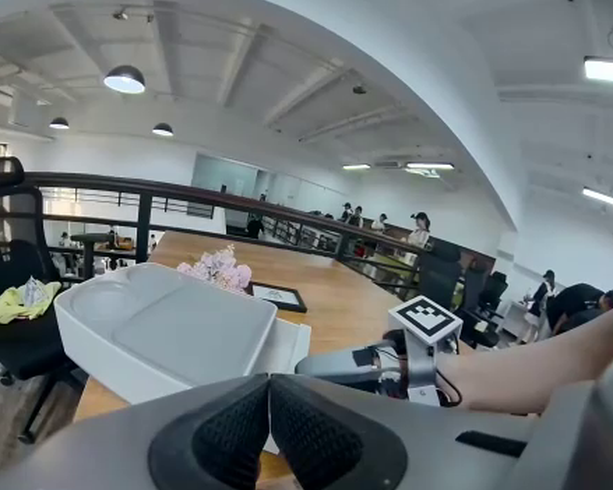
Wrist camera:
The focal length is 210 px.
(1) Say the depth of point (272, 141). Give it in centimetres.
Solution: 605.2 centimetres
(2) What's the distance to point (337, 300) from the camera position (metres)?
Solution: 0.677 metres
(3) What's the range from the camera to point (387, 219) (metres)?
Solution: 6.335 metres
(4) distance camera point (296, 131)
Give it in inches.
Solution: 245.9 inches
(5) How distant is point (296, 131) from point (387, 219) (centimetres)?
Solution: 378.7 centimetres
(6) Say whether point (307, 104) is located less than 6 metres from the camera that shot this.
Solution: Yes
